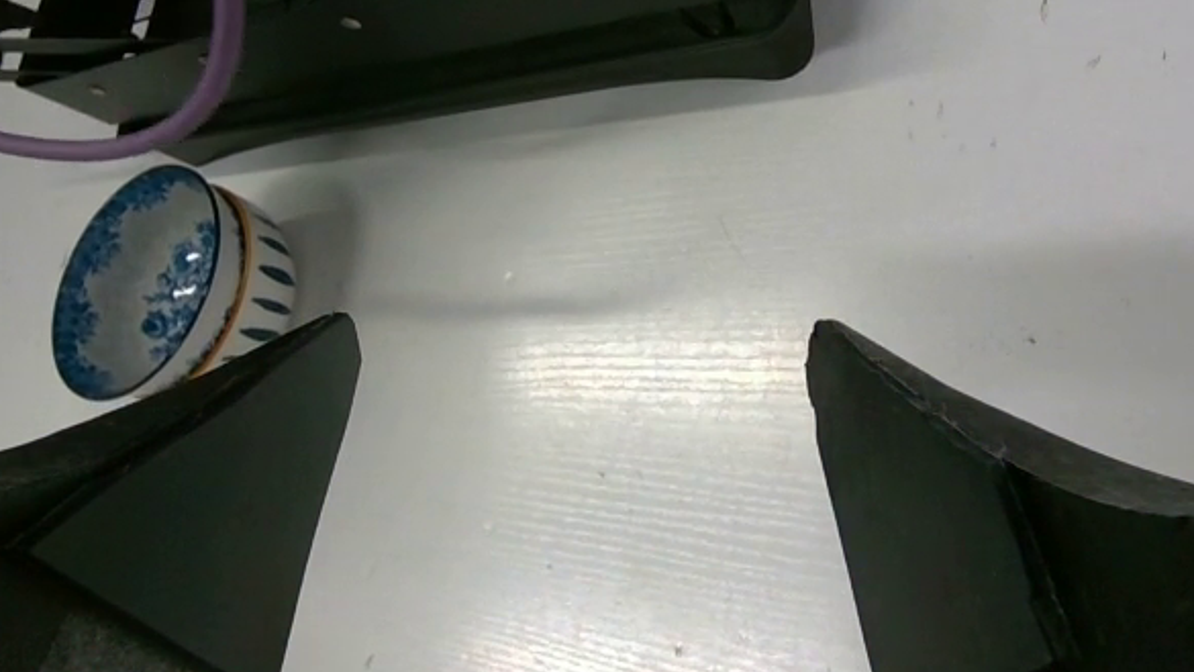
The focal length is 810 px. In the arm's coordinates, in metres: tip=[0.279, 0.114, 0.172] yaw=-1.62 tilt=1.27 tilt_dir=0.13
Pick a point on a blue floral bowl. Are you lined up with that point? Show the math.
Blue floral bowl: pixel (152, 276)
Going straight down, the gripper lands at: (826, 427)
Gap right in the image ≈ -0.348 m
Gap up in the image ≈ 0.092 m
Image right, in the arm's axes = (cos(yaw), sin(yaw)) = (cos(-1.62), sin(-1.62)) = (-0.049, -0.999)
Image up, in the arm's axes = (-sin(yaw), cos(yaw)) = (0.999, -0.049)
Move = gap right * image right + gap up * image up = -0.348 * (-0.049, -0.999) + 0.092 * (0.999, -0.049) = (0.109, 0.343) m
Goal = tip + move = (0.279, 0.114) + (0.109, 0.343) = (0.388, 0.457) m
Length of the move = sqrt(0.109^2 + 0.343^2) = 0.360 m
Lined up (within 0.02 m)? 0.360 >= 0.02, so no
